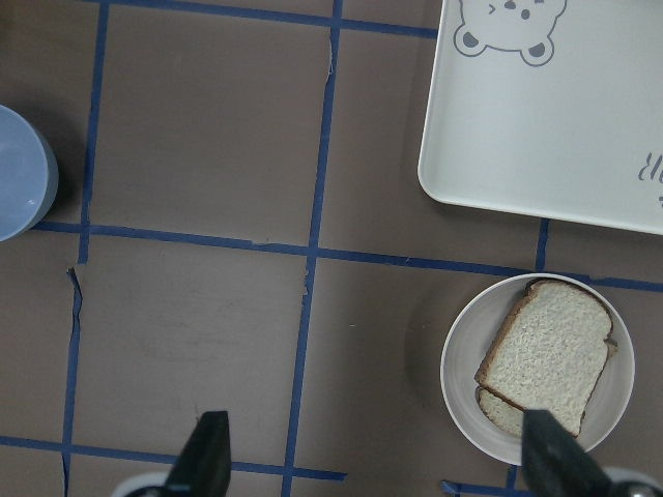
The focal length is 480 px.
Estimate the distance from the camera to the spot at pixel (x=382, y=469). Looks like 0.518 m.
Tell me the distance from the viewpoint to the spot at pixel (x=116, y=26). 0.495 m from the camera.
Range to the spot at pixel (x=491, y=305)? Around 0.504 m.
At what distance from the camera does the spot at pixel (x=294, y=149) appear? It's about 0.501 m away.
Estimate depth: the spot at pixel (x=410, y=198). The depth is 0.504 m.
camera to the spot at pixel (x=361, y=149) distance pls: Estimated at 0.501 m.
